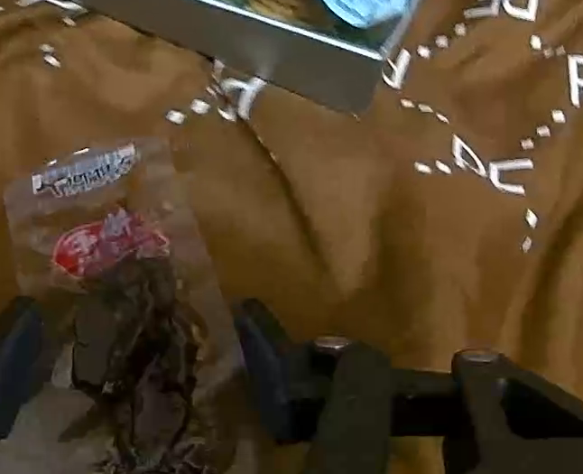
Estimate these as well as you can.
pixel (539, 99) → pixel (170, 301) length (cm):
17.4
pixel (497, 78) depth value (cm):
26.1
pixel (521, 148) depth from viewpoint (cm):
23.6
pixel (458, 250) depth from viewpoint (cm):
19.0
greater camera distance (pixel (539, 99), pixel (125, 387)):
pixel (539, 99)
